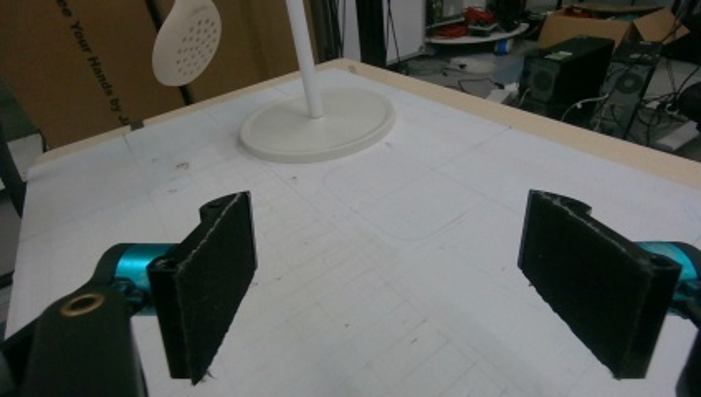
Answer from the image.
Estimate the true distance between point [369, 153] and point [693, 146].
172.1 cm
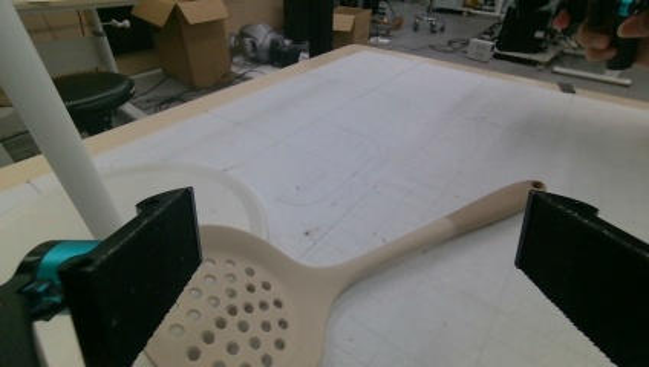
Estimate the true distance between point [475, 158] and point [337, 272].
22.1 cm
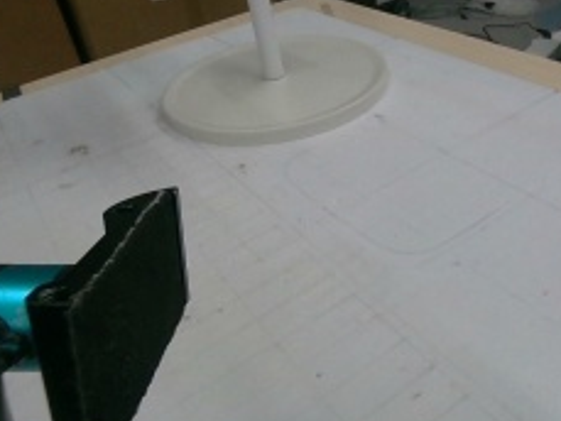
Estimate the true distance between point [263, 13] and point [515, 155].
24.3 cm
